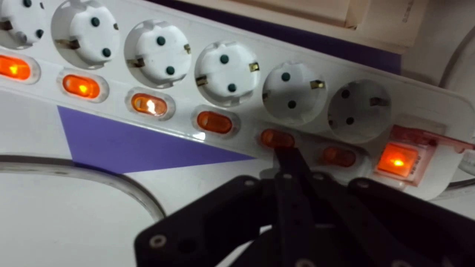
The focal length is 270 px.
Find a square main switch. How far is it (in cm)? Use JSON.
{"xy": [397, 160], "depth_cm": 17.8}
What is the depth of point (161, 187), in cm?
22.3
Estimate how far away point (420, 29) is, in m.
0.19
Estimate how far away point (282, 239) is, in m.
0.08
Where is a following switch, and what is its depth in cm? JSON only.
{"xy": [277, 138], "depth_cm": 17.2}
